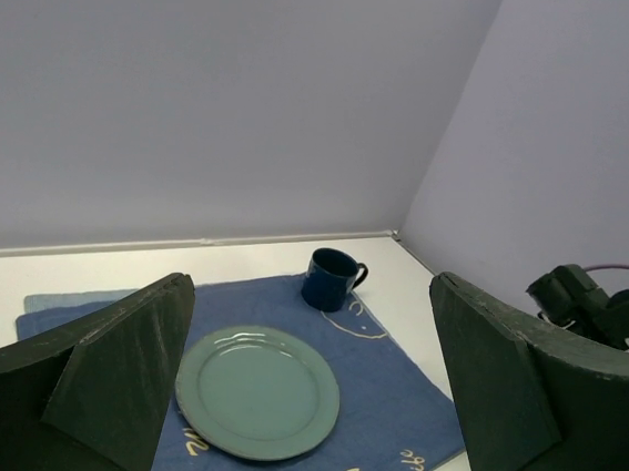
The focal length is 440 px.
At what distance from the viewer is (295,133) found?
33.36 inches

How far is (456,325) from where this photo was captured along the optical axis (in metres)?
0.125

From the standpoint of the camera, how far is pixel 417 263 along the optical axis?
3.469 feet

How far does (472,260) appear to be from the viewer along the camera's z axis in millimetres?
1008

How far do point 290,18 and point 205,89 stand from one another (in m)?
0.183

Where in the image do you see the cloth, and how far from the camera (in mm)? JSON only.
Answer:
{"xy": [404, 402], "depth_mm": 641}

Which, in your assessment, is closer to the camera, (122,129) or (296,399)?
(296,399)

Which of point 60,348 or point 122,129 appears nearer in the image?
point 60,348

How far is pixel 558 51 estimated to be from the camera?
817 mm

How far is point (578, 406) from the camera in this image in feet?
0.207

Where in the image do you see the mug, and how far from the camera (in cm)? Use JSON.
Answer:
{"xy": [332, 278], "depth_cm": 74.7}

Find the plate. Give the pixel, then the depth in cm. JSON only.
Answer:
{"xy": [256, 391], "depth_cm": 57.9}

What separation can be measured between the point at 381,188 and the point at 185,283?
94.3 cm

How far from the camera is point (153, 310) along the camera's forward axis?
0.120 m

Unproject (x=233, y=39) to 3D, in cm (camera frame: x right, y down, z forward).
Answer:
(-12.9, -31.3, 69.1)

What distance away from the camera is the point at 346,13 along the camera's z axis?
758 millimetres

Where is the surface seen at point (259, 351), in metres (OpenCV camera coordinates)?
(-0.081, 0.171, 0.641)

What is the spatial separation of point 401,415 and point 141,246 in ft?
1.731

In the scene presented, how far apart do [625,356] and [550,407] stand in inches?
0.69
